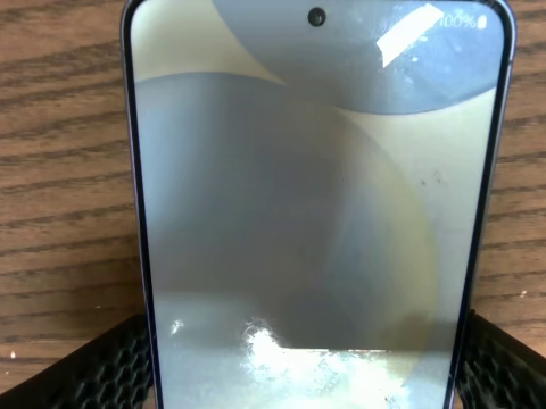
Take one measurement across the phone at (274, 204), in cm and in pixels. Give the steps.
Actual span ~ 7.5 cm
Edge pixels: (137, 204), (487, 204)
Span in the image = 487 - 137 = 350 px
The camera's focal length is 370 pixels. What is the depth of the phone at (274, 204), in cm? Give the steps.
Depth = focal length * actual span / span in the image = 370 * 7.5 / 350 = 7.9 cm
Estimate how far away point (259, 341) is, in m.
0.087
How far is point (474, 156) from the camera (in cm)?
7.4
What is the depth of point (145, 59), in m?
0.071
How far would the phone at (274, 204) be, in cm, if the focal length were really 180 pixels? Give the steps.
Depth = focal length * actual span / span in the image = 180 * 7.5 / 350 = 3.9 cm
